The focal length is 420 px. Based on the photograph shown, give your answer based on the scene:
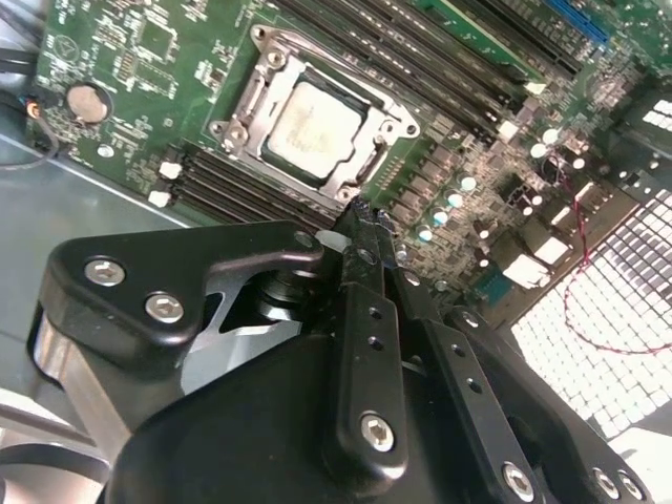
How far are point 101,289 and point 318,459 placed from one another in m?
0.043

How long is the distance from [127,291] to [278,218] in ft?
0.643

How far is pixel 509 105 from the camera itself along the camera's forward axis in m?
0.213

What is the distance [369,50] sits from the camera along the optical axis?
21.0 centimetres

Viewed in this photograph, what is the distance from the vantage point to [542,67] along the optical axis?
21.3 centimetres

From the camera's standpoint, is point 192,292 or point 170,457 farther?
point 192,292

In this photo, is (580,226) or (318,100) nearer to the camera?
(318,100)

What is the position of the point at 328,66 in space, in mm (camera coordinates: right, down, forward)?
(-3, -95, 214)

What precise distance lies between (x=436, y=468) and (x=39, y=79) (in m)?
0.268

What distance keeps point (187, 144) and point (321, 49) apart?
93 mm

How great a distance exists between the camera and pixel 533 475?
66 millimetres

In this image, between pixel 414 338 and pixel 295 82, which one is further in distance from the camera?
pixel 295 82

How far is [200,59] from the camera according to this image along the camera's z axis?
0.216 m

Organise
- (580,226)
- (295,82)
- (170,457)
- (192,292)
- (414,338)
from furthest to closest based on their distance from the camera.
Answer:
(580,226) → (295,82) → (414,338) → (192,292) → (170,457)

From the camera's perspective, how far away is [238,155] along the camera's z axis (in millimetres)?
241

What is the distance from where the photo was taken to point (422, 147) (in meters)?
0.238

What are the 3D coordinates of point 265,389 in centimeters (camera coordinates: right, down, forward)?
(-1.1, 2.3, 6.9)

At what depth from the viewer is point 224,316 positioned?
96 millimetres

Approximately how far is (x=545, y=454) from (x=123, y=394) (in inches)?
3.19

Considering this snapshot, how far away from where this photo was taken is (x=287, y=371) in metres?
0.075

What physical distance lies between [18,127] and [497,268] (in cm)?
30.6

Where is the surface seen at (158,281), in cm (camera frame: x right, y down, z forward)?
(-3.1, 0.6, 7.4)

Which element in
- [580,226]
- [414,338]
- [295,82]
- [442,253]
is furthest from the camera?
[442,253]
